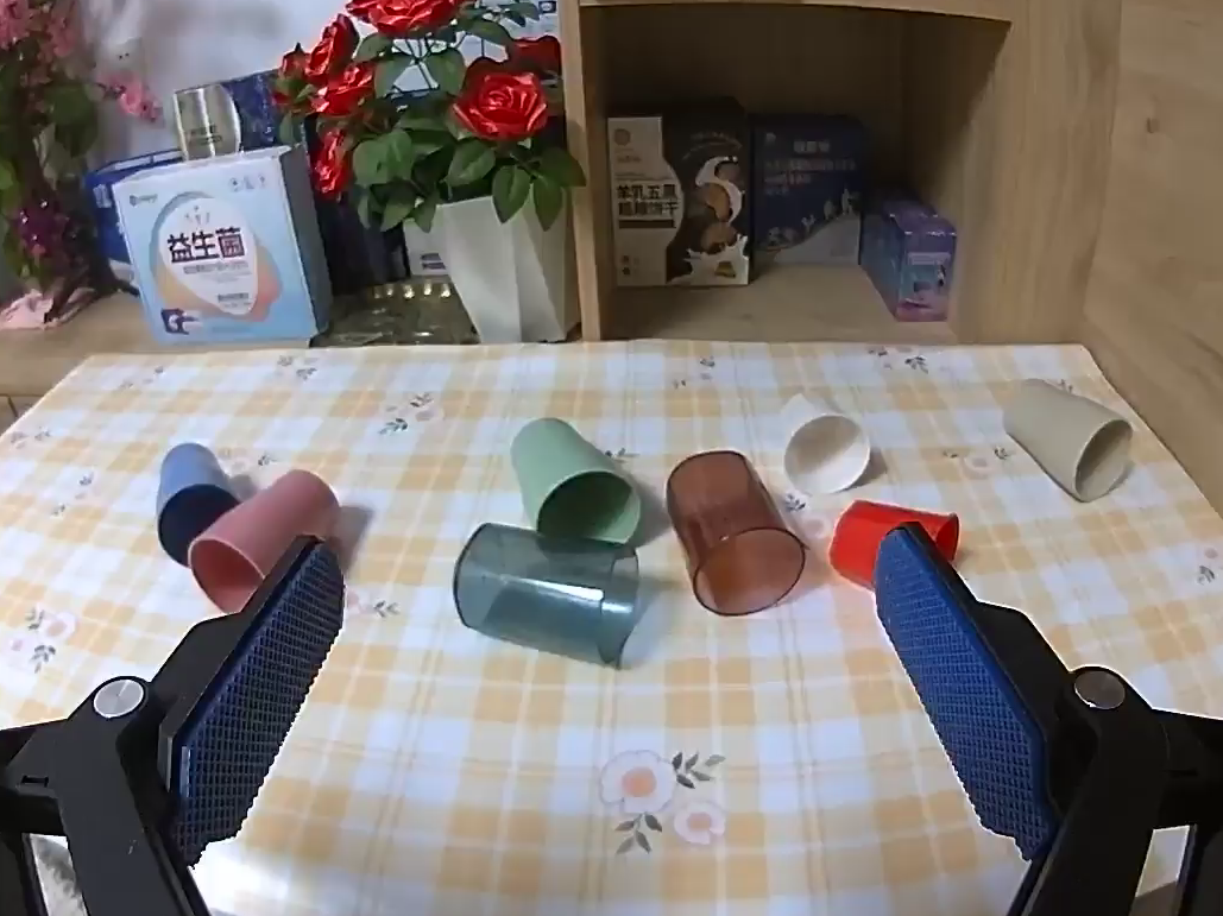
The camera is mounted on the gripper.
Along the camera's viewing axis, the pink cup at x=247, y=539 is 15.8 in out.
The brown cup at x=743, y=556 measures 2.3 in across.
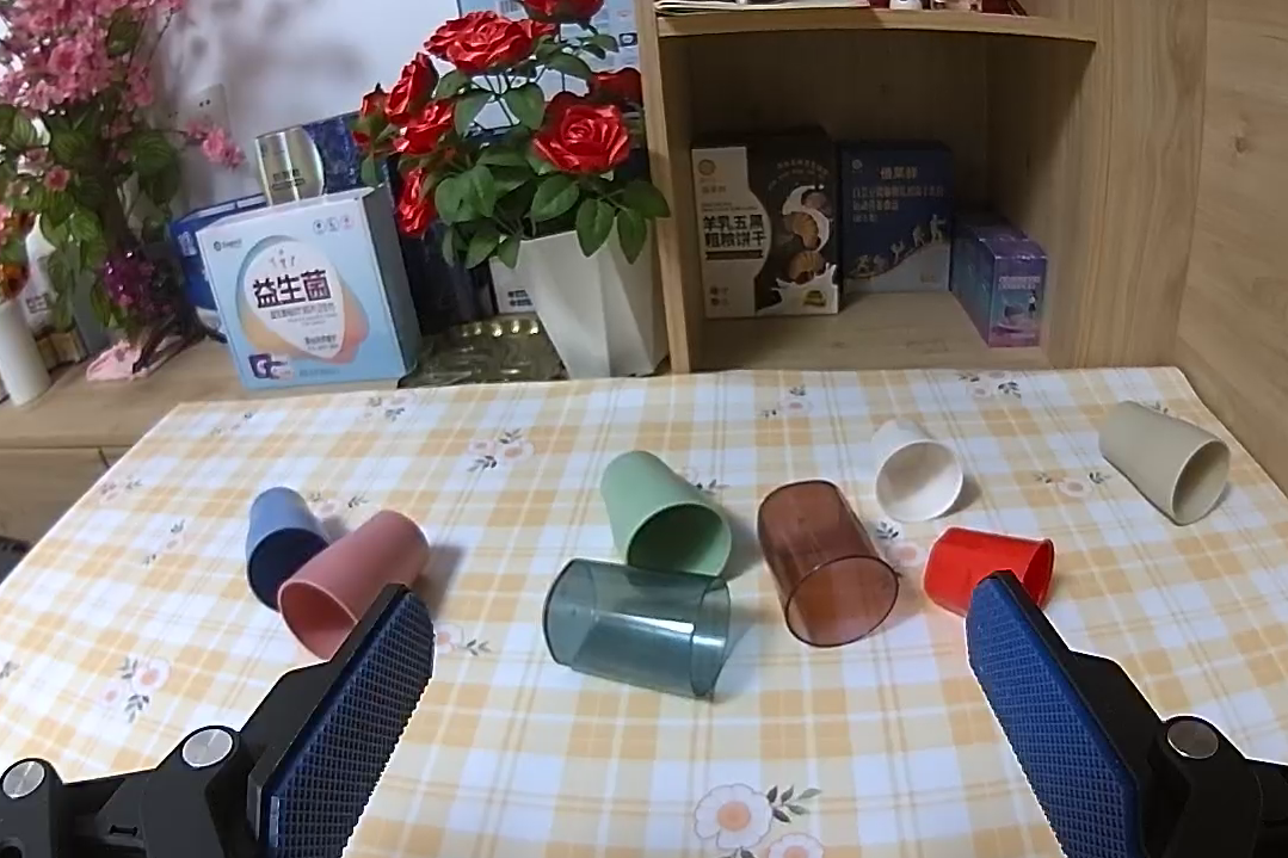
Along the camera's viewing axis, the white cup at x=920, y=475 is 20.6 in out.
